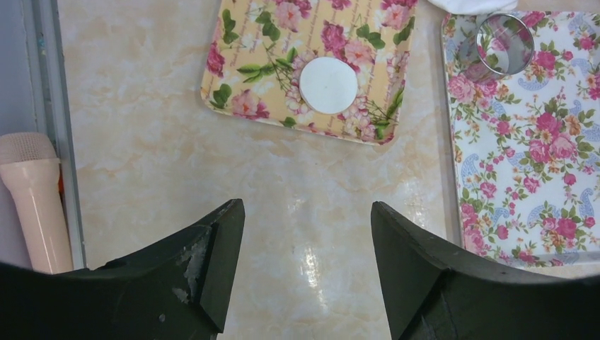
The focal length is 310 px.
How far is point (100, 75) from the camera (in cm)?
32.6
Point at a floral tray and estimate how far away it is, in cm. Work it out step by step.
Location: (274, 33)
Edges: (211, 43), (404, 73)
Apparent span = sqrt((404 - 211)^2 + (73 - 43)^2) = 195 px
Physical span ≈ 21.4 cm
Depth = focal length * physical span / apparent span = 310 * 21.4 / 195 = 34.0 cm
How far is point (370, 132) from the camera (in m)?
0.343
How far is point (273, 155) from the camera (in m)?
0.334
